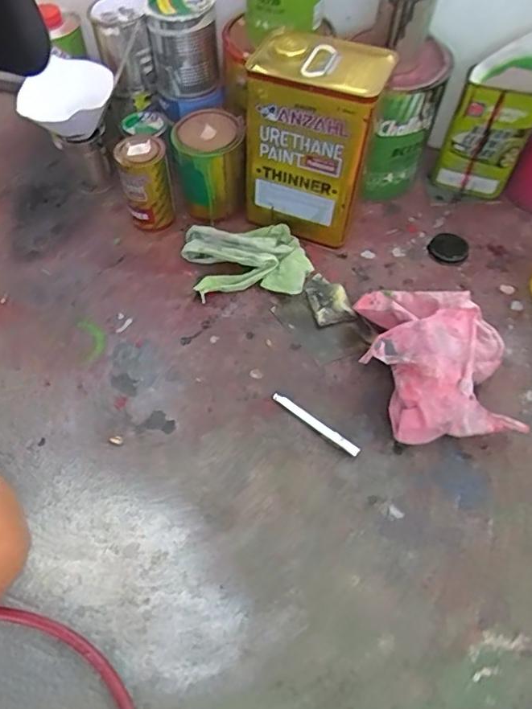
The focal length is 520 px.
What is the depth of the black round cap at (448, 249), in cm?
78.0
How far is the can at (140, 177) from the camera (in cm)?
79.4
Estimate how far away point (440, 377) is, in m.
0.596
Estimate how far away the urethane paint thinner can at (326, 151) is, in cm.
72.7
